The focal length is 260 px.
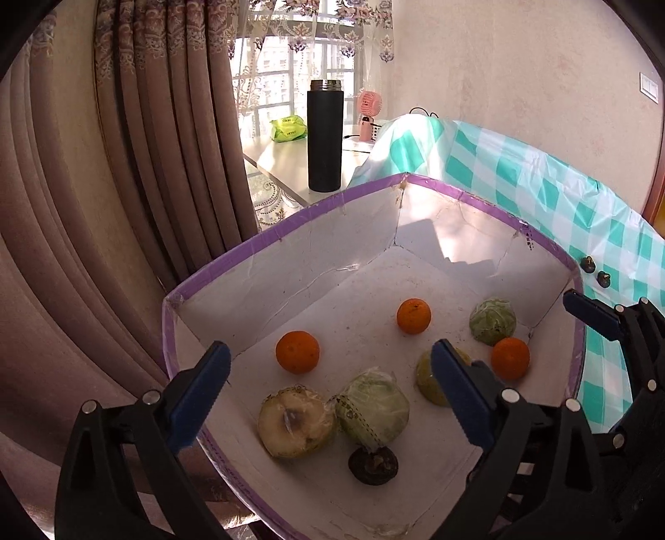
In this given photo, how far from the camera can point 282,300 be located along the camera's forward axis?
0.266m

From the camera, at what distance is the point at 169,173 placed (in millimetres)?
521

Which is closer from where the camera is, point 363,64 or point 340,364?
point 340,364

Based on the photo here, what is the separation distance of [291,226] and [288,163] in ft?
1.514

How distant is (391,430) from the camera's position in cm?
16.3

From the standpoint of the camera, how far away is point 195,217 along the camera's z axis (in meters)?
0.644

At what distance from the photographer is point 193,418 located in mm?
68

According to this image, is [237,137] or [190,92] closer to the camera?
[190,92]

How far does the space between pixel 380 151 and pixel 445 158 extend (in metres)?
0.174

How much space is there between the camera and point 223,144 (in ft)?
1.920

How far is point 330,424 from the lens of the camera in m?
0.170

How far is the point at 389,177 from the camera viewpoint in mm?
282

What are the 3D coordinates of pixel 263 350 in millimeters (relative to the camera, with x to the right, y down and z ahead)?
(-72, 82, 256)

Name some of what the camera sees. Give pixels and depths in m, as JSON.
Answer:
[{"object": "black flask", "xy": [324, 135], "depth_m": 0.405}, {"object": "green packet", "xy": [288, 128], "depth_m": 0.792}, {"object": "pink fan", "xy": [369, 114], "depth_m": 0.705}, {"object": "dark mangosteen", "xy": [373, 465], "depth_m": 0.151}]

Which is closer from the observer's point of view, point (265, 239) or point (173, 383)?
point (173, 383)

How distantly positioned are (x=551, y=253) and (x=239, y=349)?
0.355 metres

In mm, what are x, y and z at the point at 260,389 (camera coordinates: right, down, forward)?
(-69, 113, 225)

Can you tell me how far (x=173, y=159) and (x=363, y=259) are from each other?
1.776 feet
